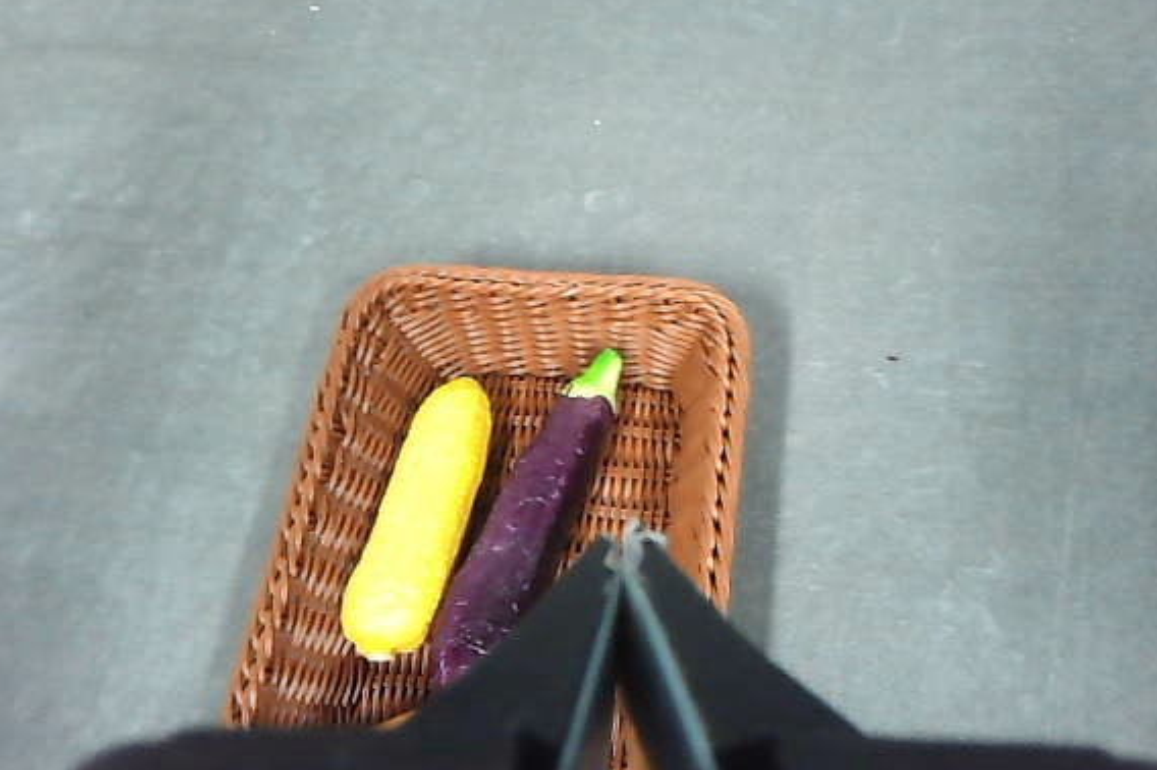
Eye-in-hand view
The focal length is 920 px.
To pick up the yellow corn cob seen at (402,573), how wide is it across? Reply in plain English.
Around 3.8 centimetres across.
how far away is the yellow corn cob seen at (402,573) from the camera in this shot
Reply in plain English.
Roughly 39.7 centimetres from the viewpoint.
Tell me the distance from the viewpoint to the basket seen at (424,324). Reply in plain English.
Approximately 46.5 centimetres.
